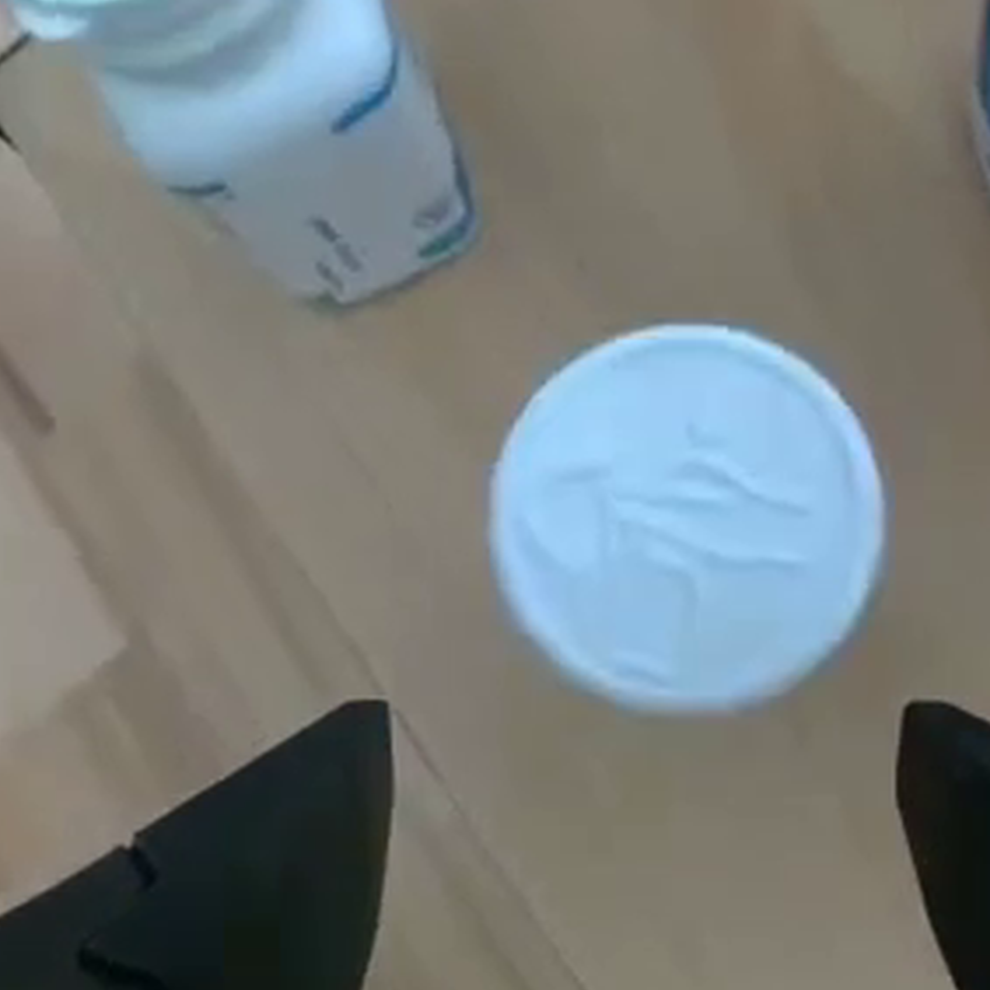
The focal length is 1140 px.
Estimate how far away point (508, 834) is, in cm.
18.6
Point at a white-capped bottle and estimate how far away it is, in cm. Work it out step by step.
Location: (687, 515)
Endpoints: (491, 519), (886, 519)
Apparent size = 886 - 491 = 395 px
True size ≈ 3.8 cm
Distance from the camera = focal length · true size / apparent size = 1140 · 3.8 / 395 = 11.0 cm
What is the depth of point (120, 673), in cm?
24.7
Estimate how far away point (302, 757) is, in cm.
9.0
